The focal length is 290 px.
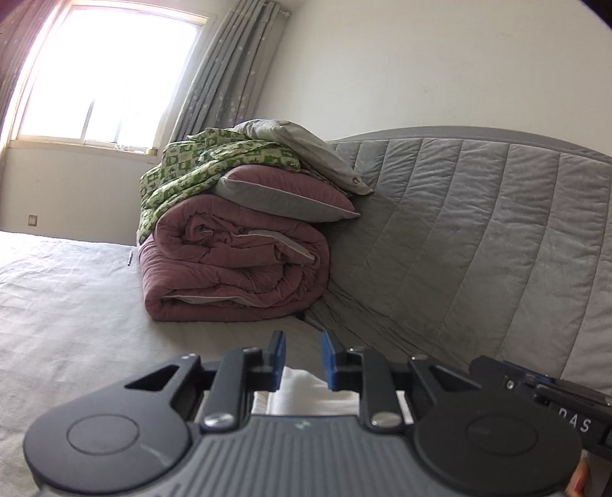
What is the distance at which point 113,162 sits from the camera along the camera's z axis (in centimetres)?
168.5

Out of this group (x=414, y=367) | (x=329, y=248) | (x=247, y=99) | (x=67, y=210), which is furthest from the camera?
(x=247, y=99)

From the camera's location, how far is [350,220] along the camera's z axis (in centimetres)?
83.3

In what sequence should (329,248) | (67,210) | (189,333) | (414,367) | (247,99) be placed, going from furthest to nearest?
1. (247,99)
2. (67,210)
3. (329,248)
4. (189,333)
5. (414,367)

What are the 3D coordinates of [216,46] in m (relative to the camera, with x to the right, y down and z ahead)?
(-0.664, -1.704, 1.629)

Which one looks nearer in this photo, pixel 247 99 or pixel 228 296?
pixel 228 296

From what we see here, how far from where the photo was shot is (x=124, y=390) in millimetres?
64

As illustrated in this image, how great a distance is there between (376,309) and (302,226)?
0.979ft

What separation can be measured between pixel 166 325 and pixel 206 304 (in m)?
0.117

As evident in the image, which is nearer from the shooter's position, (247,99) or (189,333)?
(189,333)

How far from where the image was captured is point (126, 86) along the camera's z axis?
1.621 meters

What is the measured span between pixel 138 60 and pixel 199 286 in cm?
225.2

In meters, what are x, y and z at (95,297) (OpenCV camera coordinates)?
(-0.528, 0.072, 0.588)

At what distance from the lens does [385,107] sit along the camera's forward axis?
937mm

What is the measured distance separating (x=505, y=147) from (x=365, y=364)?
692 millimetres

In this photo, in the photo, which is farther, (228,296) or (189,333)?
(228,296)

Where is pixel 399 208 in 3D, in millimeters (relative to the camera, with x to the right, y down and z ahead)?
(257, -162, 727)

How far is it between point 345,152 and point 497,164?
0.590m

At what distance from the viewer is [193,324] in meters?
0.630

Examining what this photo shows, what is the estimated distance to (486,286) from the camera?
48.4 cm

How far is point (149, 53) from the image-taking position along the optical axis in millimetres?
1595

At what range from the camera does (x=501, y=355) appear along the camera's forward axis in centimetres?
41.5

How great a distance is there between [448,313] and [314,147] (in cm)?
52.4
